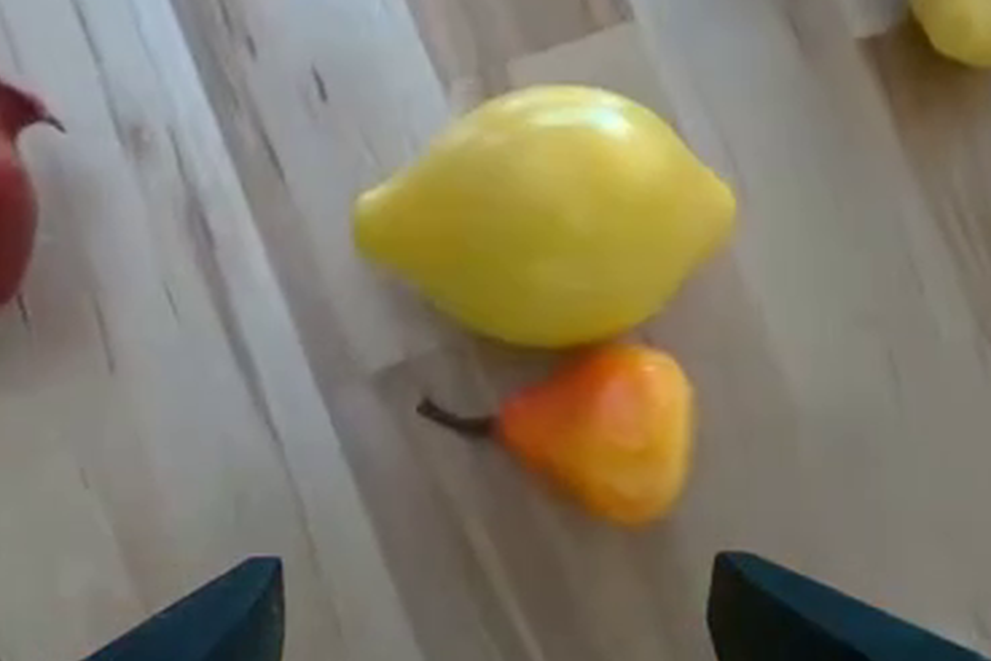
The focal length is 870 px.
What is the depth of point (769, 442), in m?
0.177
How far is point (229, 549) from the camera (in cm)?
16.5
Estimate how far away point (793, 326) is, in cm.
18.0
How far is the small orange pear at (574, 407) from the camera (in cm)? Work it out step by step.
Physical span ≈ 2.5 cm
Edges: (538, 471), (610, 346)
Apparent span = √((610 - 538)² + (471 - 346)²) = 144 px
Depth = focal length · physical span / apparent span = 870 · 2.5 / 144 = 15.1 cm
